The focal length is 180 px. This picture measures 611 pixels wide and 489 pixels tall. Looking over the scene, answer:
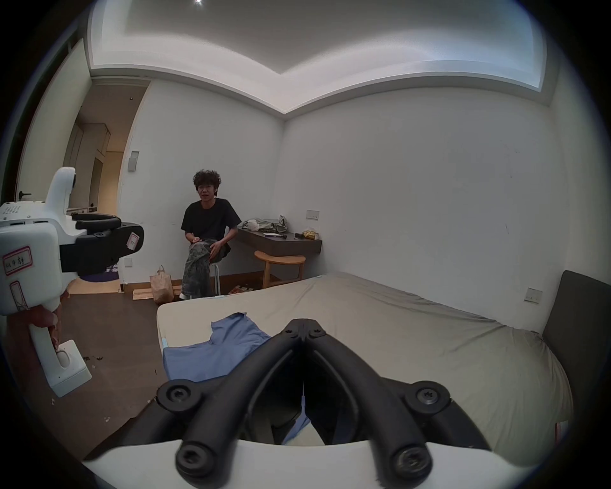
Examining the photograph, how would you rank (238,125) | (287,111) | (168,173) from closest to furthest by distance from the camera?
(168,173) < (238,125) < (287,111)

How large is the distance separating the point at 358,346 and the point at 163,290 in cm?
166.3

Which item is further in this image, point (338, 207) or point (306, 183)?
point (306, 183)

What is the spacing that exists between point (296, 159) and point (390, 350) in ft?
7.14

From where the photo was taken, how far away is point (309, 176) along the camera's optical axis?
1.97 metres

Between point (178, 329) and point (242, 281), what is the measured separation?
177.2 cm

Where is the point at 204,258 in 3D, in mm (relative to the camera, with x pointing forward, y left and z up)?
(1241, 773, -105)

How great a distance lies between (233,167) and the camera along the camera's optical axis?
192.6 centimetres

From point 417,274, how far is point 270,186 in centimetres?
202.8

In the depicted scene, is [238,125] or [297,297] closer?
[297,297]

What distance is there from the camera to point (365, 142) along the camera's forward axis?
146.6 cm

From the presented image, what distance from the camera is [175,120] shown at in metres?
1.29

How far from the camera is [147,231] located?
136.7 centimetres

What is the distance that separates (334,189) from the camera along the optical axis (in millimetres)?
1734

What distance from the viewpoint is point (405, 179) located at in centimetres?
125.2

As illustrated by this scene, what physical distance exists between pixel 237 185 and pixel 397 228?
180.0cm

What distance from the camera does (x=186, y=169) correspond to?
1.55 meters

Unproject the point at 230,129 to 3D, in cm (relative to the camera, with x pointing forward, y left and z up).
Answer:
(176.1, 90.3, 137.8)

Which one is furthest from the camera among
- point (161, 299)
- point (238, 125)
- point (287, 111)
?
point (287, 111)

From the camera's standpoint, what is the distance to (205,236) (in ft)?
4.81

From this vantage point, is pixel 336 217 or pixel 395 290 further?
pixel 336 217

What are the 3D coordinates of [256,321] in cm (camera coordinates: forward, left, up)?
(73.2, 21.7, -33.8)

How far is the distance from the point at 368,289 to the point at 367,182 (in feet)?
2.99
